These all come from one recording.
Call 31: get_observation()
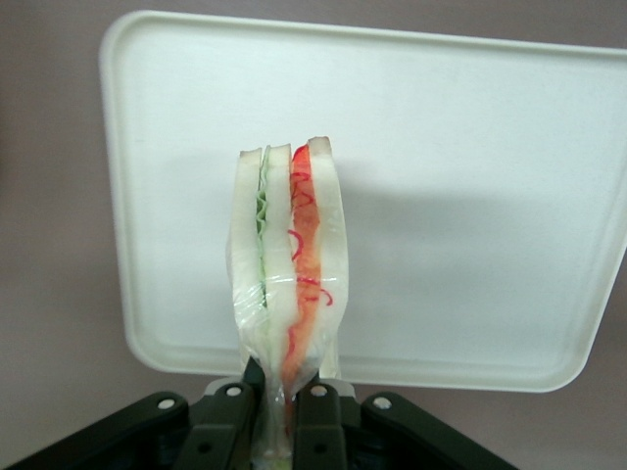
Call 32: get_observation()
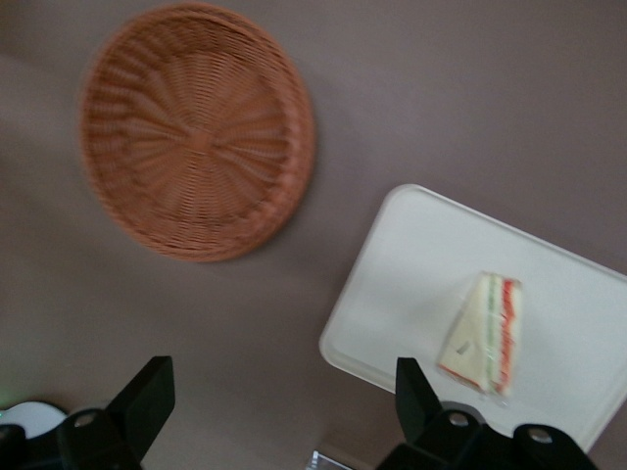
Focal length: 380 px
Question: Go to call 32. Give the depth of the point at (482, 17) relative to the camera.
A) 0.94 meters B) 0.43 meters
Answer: B) 0.43 meters

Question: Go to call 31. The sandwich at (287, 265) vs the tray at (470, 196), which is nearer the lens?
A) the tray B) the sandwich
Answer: B) the sandwich

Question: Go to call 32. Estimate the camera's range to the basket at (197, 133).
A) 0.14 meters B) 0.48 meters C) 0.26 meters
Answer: B) 0.48 meters

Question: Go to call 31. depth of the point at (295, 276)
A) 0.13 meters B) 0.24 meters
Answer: A) 0.13 meters

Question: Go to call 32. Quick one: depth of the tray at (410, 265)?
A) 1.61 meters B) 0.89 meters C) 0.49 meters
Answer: C) 0.49 meters

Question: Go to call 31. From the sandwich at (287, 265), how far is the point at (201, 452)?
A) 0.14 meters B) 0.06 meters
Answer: B) 0.06 meters

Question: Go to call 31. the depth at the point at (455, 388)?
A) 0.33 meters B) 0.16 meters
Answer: A) 0.33 meters

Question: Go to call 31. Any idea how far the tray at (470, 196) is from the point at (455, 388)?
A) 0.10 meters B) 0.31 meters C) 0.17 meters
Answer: C) 0.17 meters

